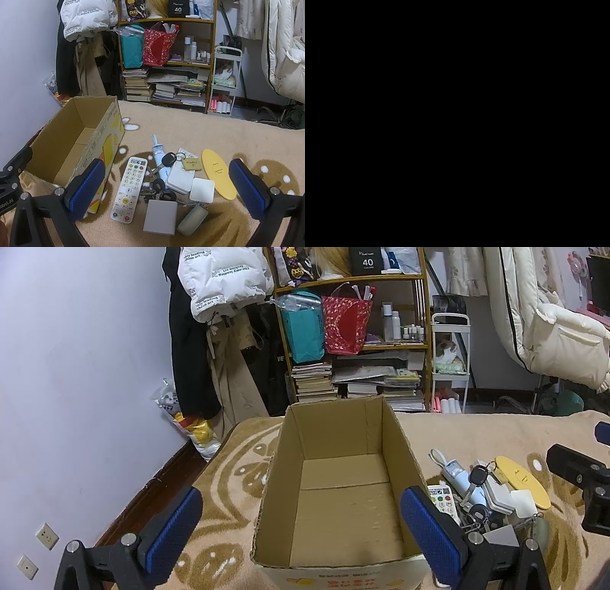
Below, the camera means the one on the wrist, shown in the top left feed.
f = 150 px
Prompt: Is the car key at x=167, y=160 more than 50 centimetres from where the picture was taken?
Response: nope

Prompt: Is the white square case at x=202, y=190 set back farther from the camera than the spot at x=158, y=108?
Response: nope

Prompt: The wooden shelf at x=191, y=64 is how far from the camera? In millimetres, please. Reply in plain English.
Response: The wooden shelf at x=191, y=64 appears at a camera distance of 908 millimetres.

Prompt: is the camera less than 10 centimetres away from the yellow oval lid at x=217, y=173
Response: nope

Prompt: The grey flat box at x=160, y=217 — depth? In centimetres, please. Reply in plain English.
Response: The grey flat box at x=160, y=217 sits 20.2 centimetres from the camera.

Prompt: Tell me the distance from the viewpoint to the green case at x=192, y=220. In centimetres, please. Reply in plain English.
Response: The green case at x=192, y=220 is at a depth of 17.6 centimetres.

